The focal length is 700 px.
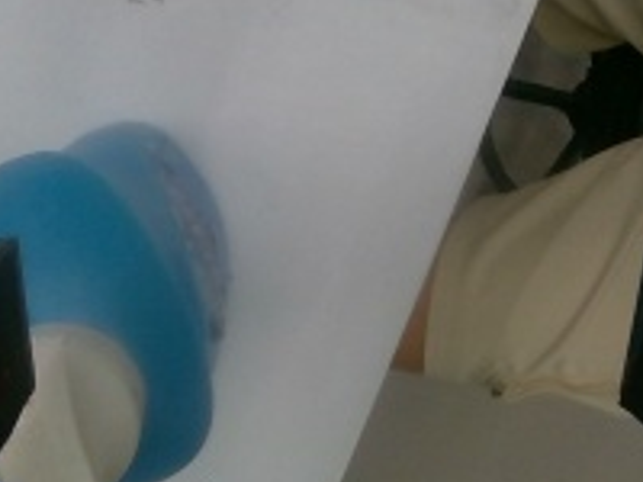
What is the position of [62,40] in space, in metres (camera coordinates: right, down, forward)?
(-0.087, -0.068, 0.226)

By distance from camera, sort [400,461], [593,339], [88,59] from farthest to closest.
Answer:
1. [400,461]
2. [593,339]
3. [88,59]

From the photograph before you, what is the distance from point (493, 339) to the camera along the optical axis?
41.6 cm

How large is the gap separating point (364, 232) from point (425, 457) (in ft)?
2.714

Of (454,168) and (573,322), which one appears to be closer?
(454,168)

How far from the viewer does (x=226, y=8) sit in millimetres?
231

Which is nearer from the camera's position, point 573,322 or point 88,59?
point 88,59

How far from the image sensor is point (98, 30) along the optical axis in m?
0.227

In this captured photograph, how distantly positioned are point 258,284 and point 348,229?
3.8 centimetres

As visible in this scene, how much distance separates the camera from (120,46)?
0.229 m

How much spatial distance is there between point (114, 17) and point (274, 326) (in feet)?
0.401

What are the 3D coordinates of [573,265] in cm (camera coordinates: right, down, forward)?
(15.5, 1.5, 45.1)

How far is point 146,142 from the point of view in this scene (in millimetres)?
222

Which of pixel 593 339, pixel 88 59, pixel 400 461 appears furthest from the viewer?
pixel 400 461

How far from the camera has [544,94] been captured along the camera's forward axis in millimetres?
852

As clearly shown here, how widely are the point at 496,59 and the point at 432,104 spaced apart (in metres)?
0.027

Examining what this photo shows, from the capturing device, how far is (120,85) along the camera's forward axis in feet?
0.761

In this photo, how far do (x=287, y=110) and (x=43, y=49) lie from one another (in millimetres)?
85

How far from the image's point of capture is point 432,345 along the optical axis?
1.396 ft

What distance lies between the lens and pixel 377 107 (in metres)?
0.246

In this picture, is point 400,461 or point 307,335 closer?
point 307,335

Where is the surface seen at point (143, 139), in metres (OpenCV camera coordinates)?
(-0.059, -0.033, 0.225)

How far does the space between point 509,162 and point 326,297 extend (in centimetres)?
73.1
